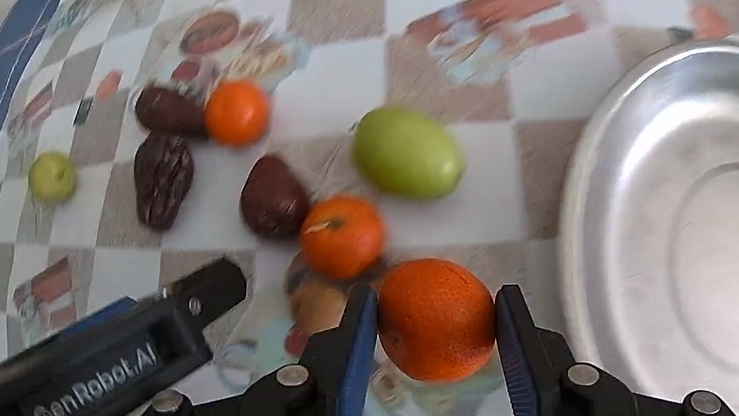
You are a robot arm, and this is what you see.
quick one: does the empty steel plate near x=733, y=253 move right or left to get to the large green fruit near x=406, y=152?
left
Do you think the large green fruit near x=406, y=152 is too wide for the gripper fingers if they open to 10 centimeters? Yes or no?
No
in the photo, does the empty steel plate near x=733, y=253 have to go down or up to get to the large green fruit near x=406, y=152?
up
